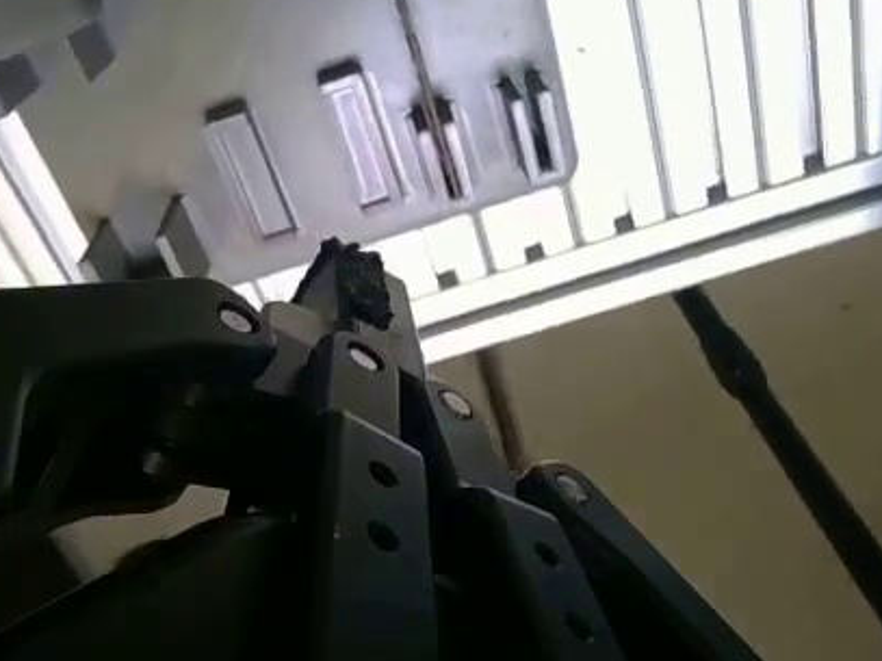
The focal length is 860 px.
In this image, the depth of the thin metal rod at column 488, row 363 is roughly 70.7 cm.
